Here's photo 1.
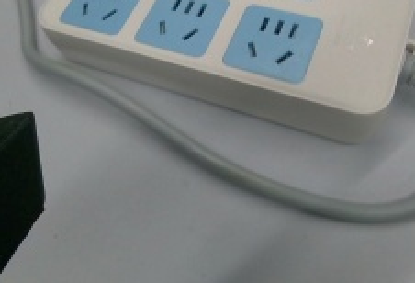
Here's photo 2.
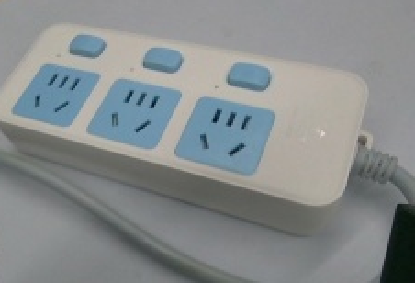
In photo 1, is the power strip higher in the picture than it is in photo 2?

yes

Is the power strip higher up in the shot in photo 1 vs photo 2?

yes

